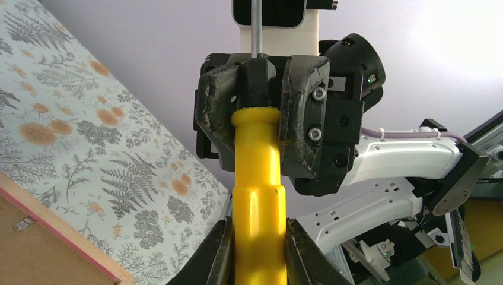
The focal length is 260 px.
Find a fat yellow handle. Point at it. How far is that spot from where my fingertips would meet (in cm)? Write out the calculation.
Where the fingertips would meet: at (257, 234), depth ~ 9.5 cm
Fat yellow handle: at (259, 199), depth ~ 8.0 cm
Ahead = object depth - fingertip depth = 8.0 - 9.5 = -1.5 cm
Right of the fingertips ~ 0.0 cm
Down from the fingertips ~ -1.7 cm
Straight-line distance = sqrt(ahead**2 + right**2 + down**2) = sqrt((-1.5)**2 + 0.0**2 + (-1.7)**2) = 2.3 cm
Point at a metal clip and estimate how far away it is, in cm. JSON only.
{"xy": [25, 222], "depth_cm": 26.0}
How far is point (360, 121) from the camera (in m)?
0.152
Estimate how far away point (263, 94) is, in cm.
8.8
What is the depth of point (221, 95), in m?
0.083
